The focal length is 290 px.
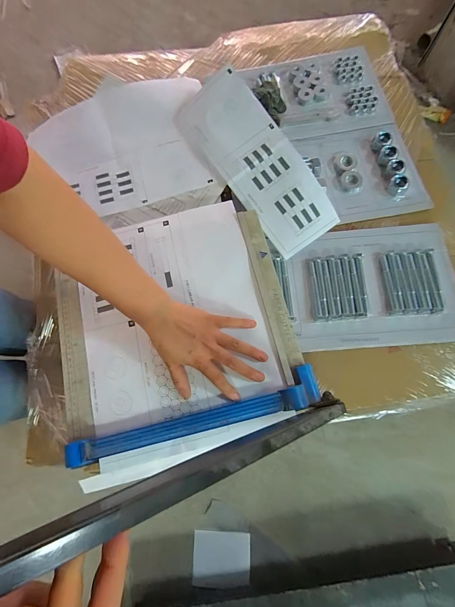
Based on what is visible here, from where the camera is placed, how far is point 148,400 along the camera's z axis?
43.7 cm

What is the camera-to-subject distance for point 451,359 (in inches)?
18.63

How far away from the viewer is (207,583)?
95.0cm

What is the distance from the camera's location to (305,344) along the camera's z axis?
0.485m

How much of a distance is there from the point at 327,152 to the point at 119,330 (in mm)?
552

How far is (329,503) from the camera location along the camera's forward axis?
97.1cm

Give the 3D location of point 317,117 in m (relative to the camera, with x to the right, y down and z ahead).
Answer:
(0.196, -0.406, 0.623)

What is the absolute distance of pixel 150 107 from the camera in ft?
2.088

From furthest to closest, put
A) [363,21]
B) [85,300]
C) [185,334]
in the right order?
[363,21], [85,300], [185,334]

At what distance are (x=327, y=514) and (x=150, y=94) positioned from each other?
4.349 feet

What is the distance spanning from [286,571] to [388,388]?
90.1 centimetres

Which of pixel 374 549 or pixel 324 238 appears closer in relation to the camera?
pixel 324 238

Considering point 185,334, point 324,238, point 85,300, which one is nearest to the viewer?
point 185,334

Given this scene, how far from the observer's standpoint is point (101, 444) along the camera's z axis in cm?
41.2

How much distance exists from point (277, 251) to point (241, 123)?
0.864ft

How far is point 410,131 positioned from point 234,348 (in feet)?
2.106

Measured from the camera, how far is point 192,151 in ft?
1.912

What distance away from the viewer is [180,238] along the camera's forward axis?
511mm

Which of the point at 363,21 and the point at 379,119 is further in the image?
the point at 363,21

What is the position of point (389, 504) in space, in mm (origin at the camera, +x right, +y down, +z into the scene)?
(549, 683, 972)

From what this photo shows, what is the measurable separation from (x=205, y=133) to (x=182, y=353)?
0.445 m

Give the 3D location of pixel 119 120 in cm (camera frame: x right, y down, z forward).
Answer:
(-24.4, -41.3, 64.4)
